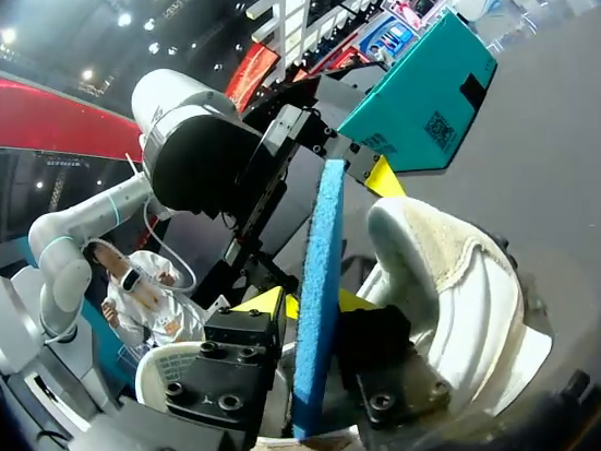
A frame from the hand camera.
[request] Which of the two, the spot at pixel (x=122, y=110) or the spot at pixel (x=351, y=19), is further from the camera?
[reply] spot at pixel (x=351, y=19)
[request] Which of the two, the spot at pixel (x=408, y=62) or the spot at pixel (x=199, y=118), is further from the camera?
[reply] spot at pixel (x=408, y=62)
[request] Which of the two, the spot at pixel (x=257, y=170) or the spot at pixel (x=302, y=88), is further from the camera?
[reply] spot at pixel (x=302, y=88)
[request] How far away does the spot at pixel (x=253, y=117) sit from the point where this was shot (meters)?
[reply] 2.38
